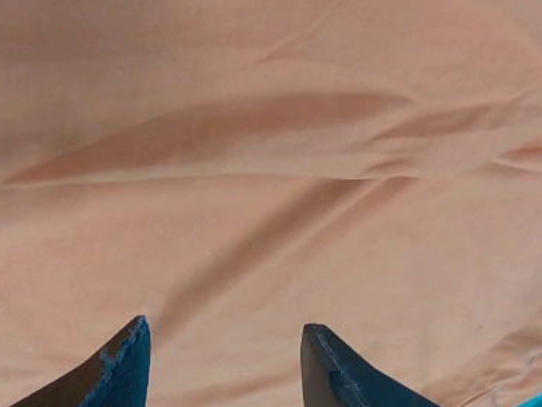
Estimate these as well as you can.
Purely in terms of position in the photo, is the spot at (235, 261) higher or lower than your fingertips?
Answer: The spot at (235, 261) is higher in the photo.
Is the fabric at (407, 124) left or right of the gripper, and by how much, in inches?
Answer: Just about 2.7 inches right.
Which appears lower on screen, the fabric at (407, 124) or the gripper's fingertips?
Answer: In the picture, the gripper's fingertips appear lower than the fabric at (407, 124).
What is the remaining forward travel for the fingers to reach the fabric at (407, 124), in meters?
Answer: It's 0.097 meters.
